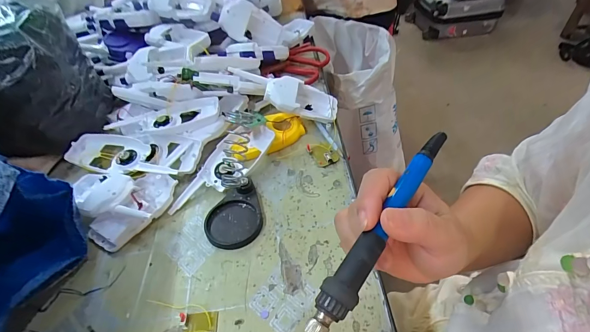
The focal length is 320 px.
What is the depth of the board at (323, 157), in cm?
45.1
